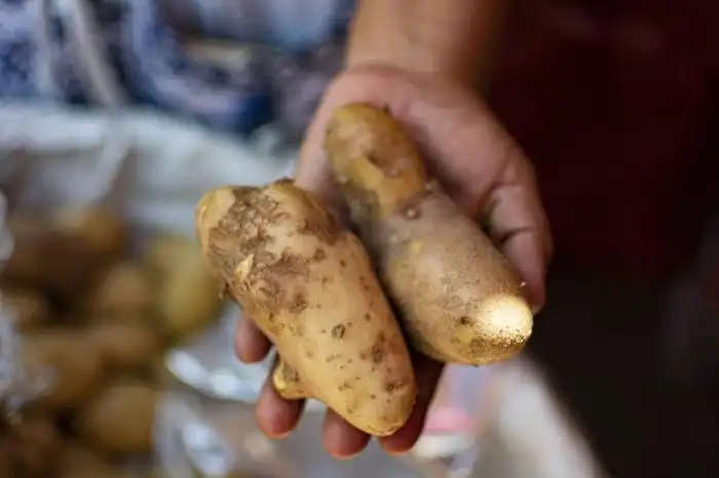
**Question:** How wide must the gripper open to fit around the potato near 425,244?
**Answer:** 46 mm

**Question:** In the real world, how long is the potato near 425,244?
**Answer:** 130 mm

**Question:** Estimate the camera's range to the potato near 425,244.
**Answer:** 730 mm

